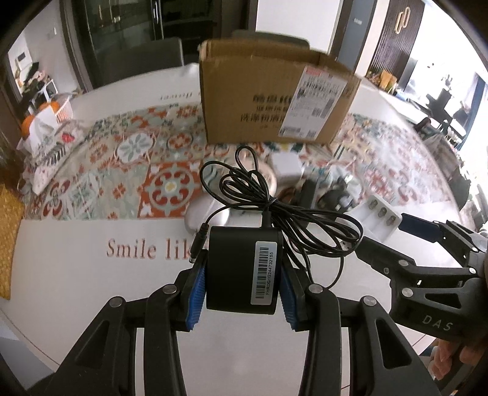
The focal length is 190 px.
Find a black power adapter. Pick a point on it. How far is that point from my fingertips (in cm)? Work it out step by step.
Where the fingertips would meet: at (241, 255), depth ≈ 13.1 cm
Black power adapter: at (243, 273), depth ≈ 9.8 cm
Ahead = object depth − fingertip depth = 9.8 − 13.1 = -3.3 cm
Right of the fingertips ≈ 0.1 cm
Down from the fingertips ≈ 0.1 cm
Distance = √(ahead² + right² + down²) = √((-3.3)² + 0.1² + 0.1²) = 3.3 cm
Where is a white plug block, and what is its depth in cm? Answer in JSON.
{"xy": [287, 165], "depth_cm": 25.4}
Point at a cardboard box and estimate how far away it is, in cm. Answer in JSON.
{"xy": [253, 98], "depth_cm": 22.3}
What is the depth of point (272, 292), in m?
0.097
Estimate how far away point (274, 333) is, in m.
0.177
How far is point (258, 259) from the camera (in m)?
0.098
